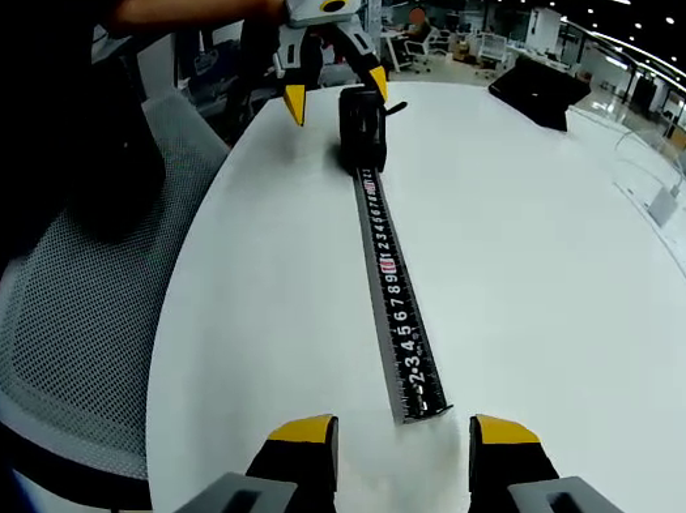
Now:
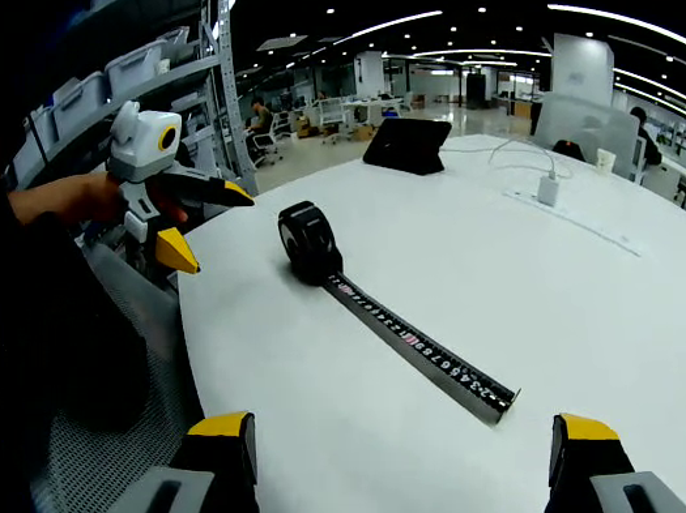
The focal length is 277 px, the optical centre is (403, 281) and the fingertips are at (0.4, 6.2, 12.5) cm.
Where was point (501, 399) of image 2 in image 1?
[426, 400]
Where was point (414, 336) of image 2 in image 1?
[396, 265]
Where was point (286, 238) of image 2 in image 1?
[342, 117]
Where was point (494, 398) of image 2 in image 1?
[420, 392]
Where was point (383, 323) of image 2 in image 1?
[375, 234]
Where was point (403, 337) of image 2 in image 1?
[381, 259]
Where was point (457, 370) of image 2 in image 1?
[408, 330]
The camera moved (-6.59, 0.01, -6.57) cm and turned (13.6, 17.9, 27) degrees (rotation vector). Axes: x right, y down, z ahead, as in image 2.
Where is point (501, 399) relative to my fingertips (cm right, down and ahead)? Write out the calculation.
In image 1: (426, 400)
Lens distortion: too large to triangulate
Estimated depth ≈ 18.6 cm
Right of the camera ≈ 7.3 cm
Down from the camera ≈ 8.9 cm
From the fingertips = (right, down, depth) - fingertips = (7.3, 8.9, 18.6) - (0.4, 6.2, 12.5) = (6.9, 2.7, 6.1) cm
If I closed now, would that point be between the fingertips? no
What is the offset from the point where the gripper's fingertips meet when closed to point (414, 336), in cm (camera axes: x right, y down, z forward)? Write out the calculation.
In image 1: (396, 265)
Lens distortion: small
Corrected for the turn = (396, 265) rotated by (-13.6, -17.9, -27) degrees = (317, 357)
Disparity in x = 317 - 414 = -97 px
Pixels from centre = 317 - 403 = -86 px
Depth = (focal length · move right - pixels from centre · move ahead) / disparity = (277 · (-6.59) - (-86) · (-6.57)) / (-97) = (-1825.43 - 565.02) / (-97) = -2390.45 / (-97) = 24.6 cm
Right of the camera = (x - centre x) · depth / focal length = (414 - 403) · 24.6 / 277 = 1.0 cm
Down from the camera = (y - centre y) · depth / focal length = (336 - 281) · 24.6 / 277 = 4.9 cm
From the fingertips = (right, down, depth) - fingertips = (1.0, 4.9, 24.6) - (0.4, 6.2, 12.5) = (0.6, -1.3, 12.1) cm
If I closed now, would that point be between the fingertips? no
